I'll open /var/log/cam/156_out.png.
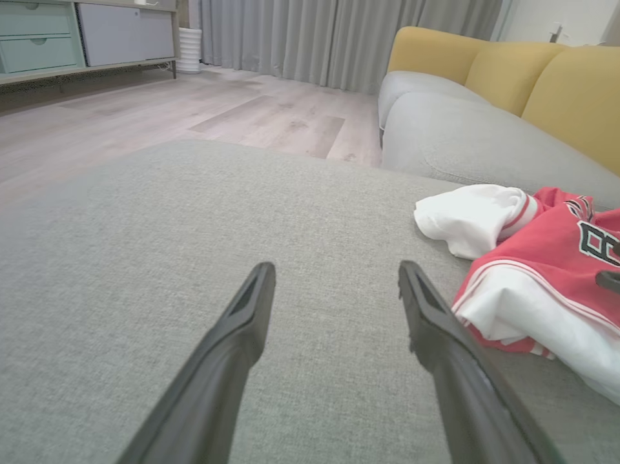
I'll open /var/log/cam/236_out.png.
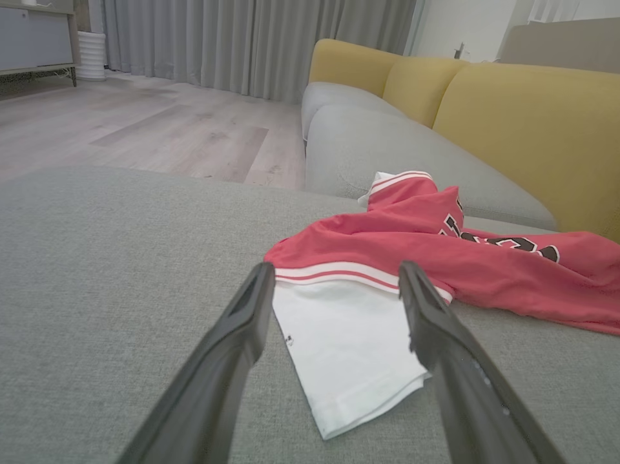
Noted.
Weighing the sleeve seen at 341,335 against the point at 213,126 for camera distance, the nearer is the sleeve seen at 341,335.
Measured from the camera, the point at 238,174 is 58.3 inches away.
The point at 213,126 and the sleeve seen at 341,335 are 83.8 inches apart.
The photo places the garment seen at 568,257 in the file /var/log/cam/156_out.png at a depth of 8.0 inches.
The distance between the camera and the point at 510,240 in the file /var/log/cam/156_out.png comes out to 8.3 inches.
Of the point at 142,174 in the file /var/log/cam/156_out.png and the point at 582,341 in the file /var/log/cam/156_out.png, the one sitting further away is the point at 142,174 in the file /var/log/cam/156_out.png.
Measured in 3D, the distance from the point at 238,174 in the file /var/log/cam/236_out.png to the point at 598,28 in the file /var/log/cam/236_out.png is 57.4 inches.
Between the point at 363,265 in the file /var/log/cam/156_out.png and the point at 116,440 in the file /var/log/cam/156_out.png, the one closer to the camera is the point at 116,440 in the file /var/log/cam/156_out.png.
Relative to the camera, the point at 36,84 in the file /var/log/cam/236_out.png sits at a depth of 90.6 inches.
